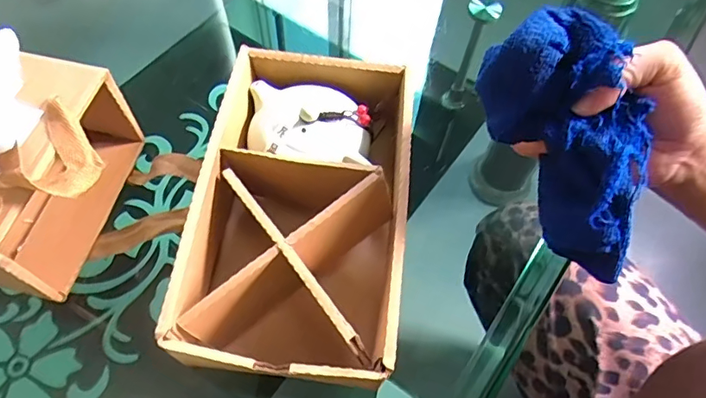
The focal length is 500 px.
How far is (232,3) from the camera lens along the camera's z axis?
8.366ft

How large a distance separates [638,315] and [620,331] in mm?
27

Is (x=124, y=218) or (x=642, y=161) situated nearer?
(x=642, y=161)

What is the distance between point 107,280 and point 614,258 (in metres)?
0.468

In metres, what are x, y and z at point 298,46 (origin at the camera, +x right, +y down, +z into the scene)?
(-0.260, -0.728, 2.392)

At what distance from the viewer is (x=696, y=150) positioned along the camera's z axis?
0.282 meters

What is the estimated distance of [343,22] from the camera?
101.44 inches

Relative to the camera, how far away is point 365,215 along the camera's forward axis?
32.6cm

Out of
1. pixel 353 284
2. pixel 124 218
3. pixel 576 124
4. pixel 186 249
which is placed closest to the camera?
pixel 576 124

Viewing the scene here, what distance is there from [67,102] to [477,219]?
0.714 m

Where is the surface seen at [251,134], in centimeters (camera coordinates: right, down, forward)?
(-7.7, -4.9, 38.0)

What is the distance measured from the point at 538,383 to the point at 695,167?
306 millimetres

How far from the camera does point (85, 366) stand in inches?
18.82

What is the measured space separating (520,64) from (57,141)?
27.5 cm

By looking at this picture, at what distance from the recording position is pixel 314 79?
386mm

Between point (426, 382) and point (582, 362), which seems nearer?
point (582, 362)

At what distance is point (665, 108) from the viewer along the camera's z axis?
26.6 cm

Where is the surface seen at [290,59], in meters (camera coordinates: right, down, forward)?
(-0.046, -0.104, 0.373)

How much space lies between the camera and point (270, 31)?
2.443m

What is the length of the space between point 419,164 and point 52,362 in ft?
1.827

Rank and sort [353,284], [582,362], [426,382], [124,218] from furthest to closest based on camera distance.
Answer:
1. [426,382]
2. [124,218]
3. [582,362]
4. [353,284]

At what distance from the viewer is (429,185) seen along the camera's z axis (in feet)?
2.741

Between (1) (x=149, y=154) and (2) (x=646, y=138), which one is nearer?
(2) (x=646, y=138)
